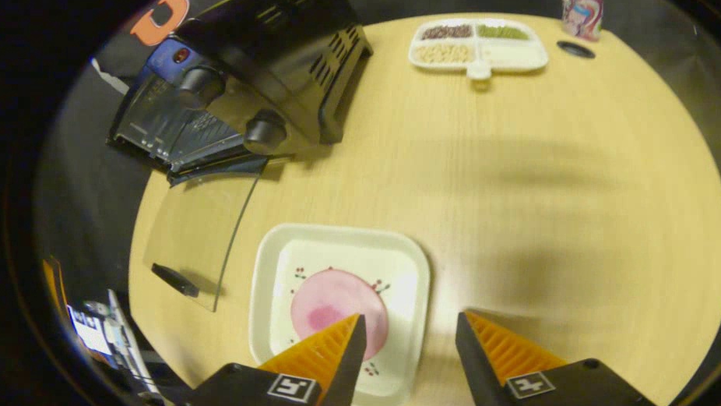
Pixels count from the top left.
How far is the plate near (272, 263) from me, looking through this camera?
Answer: 20.9 cm
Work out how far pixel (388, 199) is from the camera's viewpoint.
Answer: 19.1 cm
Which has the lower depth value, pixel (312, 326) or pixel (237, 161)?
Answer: pixel (312, 326)
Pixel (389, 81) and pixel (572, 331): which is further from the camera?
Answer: pixel (389, 81)
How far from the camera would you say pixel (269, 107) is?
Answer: 16.4 cm
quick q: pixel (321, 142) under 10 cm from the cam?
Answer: no
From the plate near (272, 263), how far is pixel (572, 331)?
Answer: 24.4 cm
